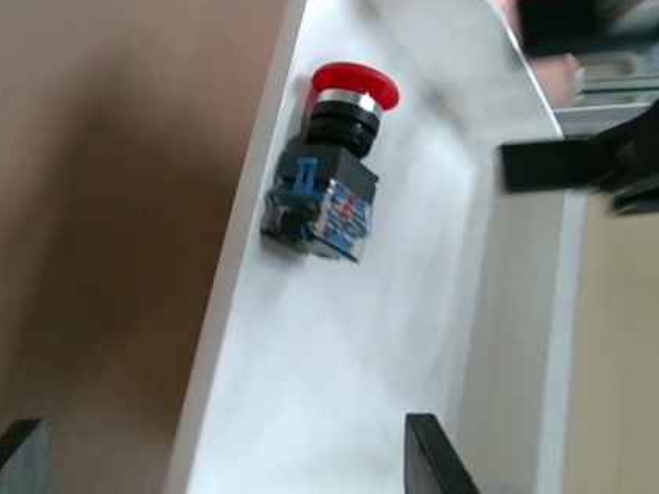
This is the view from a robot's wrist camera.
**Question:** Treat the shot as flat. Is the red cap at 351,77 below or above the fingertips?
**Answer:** above

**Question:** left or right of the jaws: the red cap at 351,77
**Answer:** right

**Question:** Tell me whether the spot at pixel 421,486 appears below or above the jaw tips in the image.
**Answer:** below

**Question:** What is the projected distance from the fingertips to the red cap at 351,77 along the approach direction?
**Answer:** 12 cm

